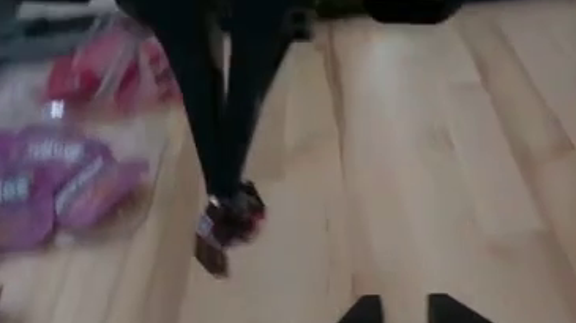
Relative to the camera, the purple packet near (106, 180) sits at a depth of 39.5 cm.
Tip to tip, the purple packet near (106, 180) measures about 7.2 cm.
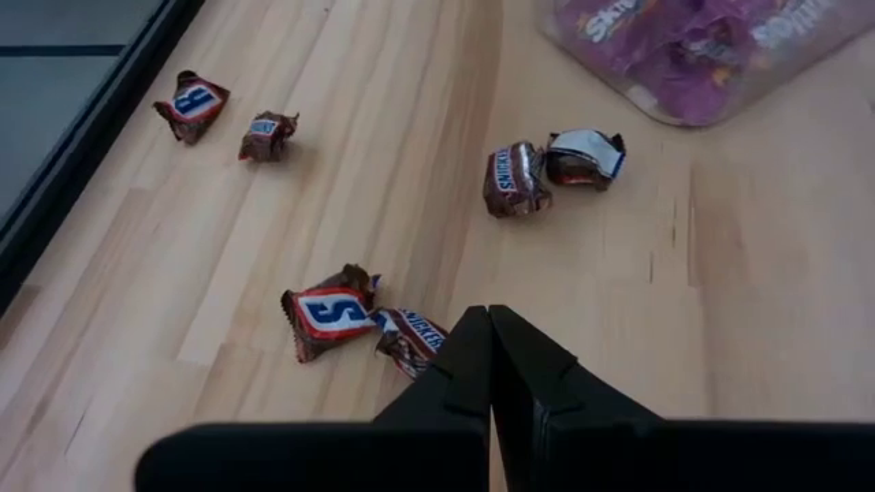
Relative to the camera, the brown candy bar near (584, 155) sits at a depth of 21.9 cm.
Tip to tip, the brown candy bar near (584, 155) measures about 3.9 cm.
